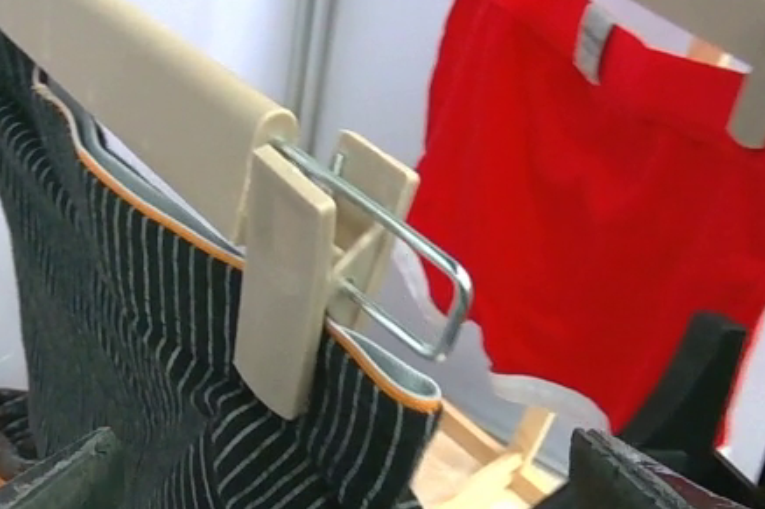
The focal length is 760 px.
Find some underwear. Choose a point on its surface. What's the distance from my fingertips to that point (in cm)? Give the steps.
Where the fingertips would meet: at (348, 450), depth: about 14.9 cm
Underwear: at (606, 212), depth: about 41.9 cm
Ahead = object depth - fingertip depth = 41.9 - 14.9 = 27.0 cm
Right of the fingertips: about 14.3 cm
Down from the fingertips: about -9.7 cm
Straight-line distance = sqrt(ahead^2 + right^2 + down^2) = sqrt(27.0^2 + 14.3^2 + (-9.7)^2) = 32.1 cm
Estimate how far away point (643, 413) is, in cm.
27.5
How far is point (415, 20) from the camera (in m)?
0.697
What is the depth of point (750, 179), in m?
0.332
